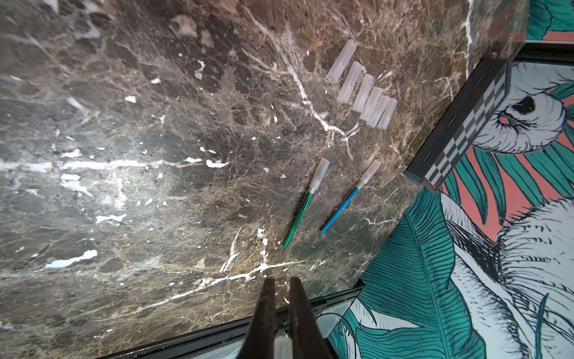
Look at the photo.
What depth does the camera see the green knife near x=298, y=217 at?
A) 139.6 centimetres
B) 29.4 centimetres
C) 64.1 centimetres
D) 13.5 centimetres
Answer: B
So how far away from us is pixel x=50, y=18 in this picture?
A) 7.0 centimetres
B) 3.1 centimetres
C) 10.6 centimetres
D) 4.7 centimetres
Answer: C
Camera-wise, pixel x=79, y=53 or pixel x=121, y=342, which is closer?
A) pixel x=79, y=53
B) pixel x=121, y=342
Answer: A
Give me the range from the camera to pixel x=357, y=128.
A) 40.4 centimetres
B) 57.7 centimetres
C) 28.3 centimetres
D) 82.3 centimetres
Answer: C
For this image, determine the depth of pixel x=217, y=106.
A) 29.4 centimetres
B) 17.1 centimetres
C) 10.0 centimetres
Answer: B
Nearer to camera: pixel x=160, y=34, or pixel x=199, y=302?
A) pixel x=199, y=302
B) pixel x=160, y=34
Answer: B
How far apart are pixel x=357, y=128 and the green knife near x=298, y=217 in real space, point to point?
A) 14.6 centimetres
B) 24.1 centimetres
C) 39.8 centimetres
Answer: A
